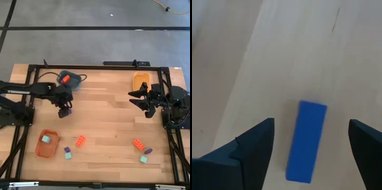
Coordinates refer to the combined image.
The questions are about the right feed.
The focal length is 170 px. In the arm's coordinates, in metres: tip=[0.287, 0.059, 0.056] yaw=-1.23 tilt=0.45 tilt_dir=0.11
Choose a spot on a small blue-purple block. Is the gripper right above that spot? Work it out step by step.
Small blue-purple block: pixel (307, 141)
Going straight down, the gripper lands at: (300, 121)
Error right in the image ≈ 0.007 m
Error up in the image ≈ -0.019 m
Image right, in the arm's axes = (cos(yaw), sin(yaw)) = (cos(-1.23), sin(-1.23)) = (0.334, -0.942)
Image up, in the arm's axes = (-sin(yaw), cos(yaw)) = (0.942, 0.334)
Move = error right × image right + error up × image up = 0.007 × (0.334, -0.942) + (-0.019) × (0.942, 0.334) = (-0.016, -0.013) m
Goal = tip + move = (0.287, 0.059) + (-0.016, -0.013) = (0.271, 0.046) m
Distance to move = √((-0.016)² + (-0.013)²) = 0.021 m
Lined up (within 0.02 m)? 0.021 ≥ 0.02, so no
